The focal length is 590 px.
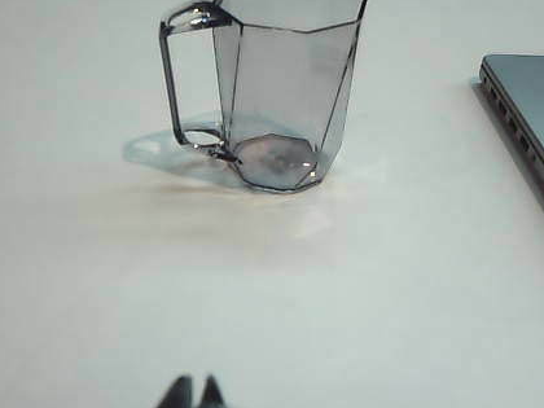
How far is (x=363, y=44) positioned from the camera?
500mm

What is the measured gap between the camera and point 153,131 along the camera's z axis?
38.4 cm

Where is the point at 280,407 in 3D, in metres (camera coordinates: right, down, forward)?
(0.003, 0.080, 0.238)

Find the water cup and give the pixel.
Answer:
[275, 83]

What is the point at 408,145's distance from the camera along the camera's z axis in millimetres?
383

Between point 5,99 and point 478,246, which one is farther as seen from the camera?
point 5,99

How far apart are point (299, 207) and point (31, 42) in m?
0.295

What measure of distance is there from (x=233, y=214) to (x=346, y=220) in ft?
0.203

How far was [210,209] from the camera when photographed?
326 mm

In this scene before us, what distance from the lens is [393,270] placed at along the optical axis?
29.7cm

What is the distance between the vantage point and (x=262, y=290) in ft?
0.928

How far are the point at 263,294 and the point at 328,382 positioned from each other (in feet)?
0.173

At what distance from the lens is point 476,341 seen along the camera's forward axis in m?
0.267

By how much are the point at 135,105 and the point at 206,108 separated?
0.050 metres

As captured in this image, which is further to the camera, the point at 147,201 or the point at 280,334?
the point at 147,201

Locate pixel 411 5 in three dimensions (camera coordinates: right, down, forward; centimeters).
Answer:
(13.8, -19.6, 57.6)

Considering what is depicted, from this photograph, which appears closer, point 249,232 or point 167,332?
point 167,332

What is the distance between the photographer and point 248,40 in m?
0.274
